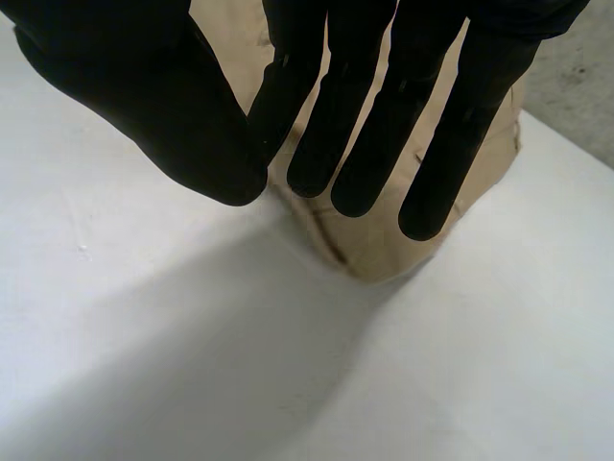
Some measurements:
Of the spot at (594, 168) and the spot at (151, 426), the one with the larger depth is the spot at (594, 168).
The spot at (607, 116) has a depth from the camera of 51.4 cm.
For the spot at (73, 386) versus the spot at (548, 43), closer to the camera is the spot at (73, 386).
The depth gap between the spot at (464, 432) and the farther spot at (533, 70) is 39.0 cm.
